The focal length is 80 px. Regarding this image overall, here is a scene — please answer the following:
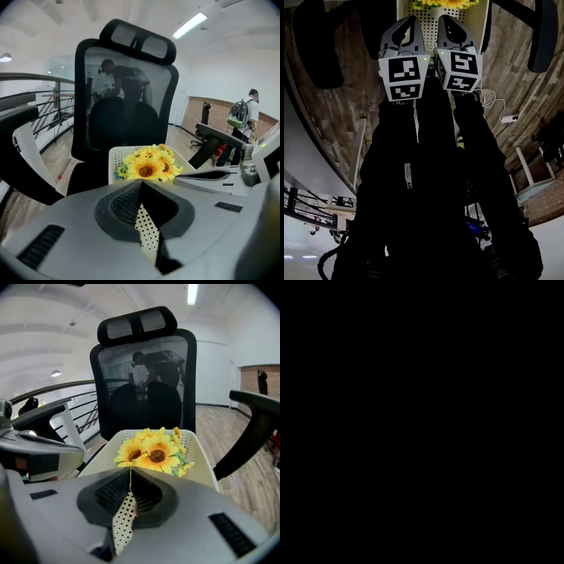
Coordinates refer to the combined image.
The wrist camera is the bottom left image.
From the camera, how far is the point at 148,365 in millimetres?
307

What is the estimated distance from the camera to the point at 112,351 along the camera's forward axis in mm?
312

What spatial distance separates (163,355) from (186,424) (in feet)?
0.98

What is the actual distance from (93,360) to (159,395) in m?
0.39

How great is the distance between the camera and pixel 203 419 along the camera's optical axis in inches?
60.32

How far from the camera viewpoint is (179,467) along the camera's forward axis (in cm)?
14.6

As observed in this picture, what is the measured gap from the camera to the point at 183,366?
10.98 inches

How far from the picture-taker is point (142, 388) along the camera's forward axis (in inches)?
13.15

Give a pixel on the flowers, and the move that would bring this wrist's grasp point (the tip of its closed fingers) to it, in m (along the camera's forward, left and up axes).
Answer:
(155, 451), offset (0.067, -0.053, -0.004)

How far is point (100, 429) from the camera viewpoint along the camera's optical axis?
42.4 cm

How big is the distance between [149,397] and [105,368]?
263mm

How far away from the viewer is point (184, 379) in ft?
0.95

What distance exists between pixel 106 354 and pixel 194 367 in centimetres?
40.4

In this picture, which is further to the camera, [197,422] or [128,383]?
[197,422]

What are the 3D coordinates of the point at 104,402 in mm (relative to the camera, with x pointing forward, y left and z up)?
(371, 169, 105)

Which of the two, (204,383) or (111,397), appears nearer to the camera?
(111,397)

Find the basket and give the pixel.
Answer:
[200, 467]

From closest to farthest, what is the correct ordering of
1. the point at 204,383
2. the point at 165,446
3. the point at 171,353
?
the point at 165,446 → the point at 171,353 → the point at 204,383

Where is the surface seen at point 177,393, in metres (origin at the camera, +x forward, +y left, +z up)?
(0.308, -0.150, 0.122)
